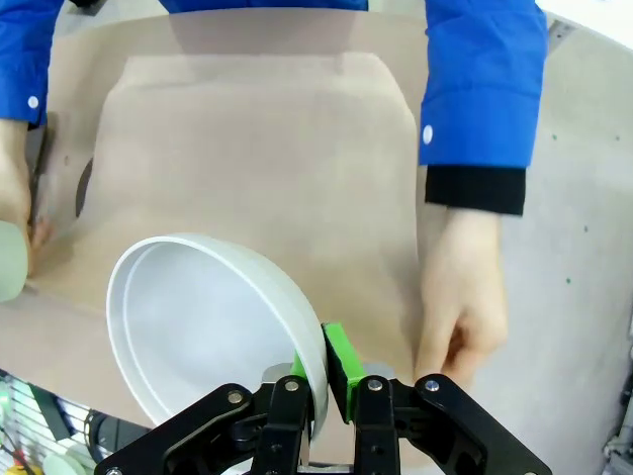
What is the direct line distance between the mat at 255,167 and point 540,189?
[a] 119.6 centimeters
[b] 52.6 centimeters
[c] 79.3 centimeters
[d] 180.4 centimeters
[a] 119.6 centimeters
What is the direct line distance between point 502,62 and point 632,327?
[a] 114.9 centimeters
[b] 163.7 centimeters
[b] 163.7 centimeters
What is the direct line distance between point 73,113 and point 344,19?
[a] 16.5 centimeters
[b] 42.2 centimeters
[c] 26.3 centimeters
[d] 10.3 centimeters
[b] 42.2 centimeters
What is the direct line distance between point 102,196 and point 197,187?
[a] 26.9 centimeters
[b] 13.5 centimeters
[b] 13.5 centimeters
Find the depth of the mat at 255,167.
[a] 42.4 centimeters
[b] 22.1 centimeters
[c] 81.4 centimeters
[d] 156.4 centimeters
[a] 42.4 centimeters
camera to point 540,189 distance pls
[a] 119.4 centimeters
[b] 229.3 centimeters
[a] 119.4 centimeters
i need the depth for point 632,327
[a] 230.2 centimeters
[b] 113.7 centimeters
[b] 113.7 centimeters
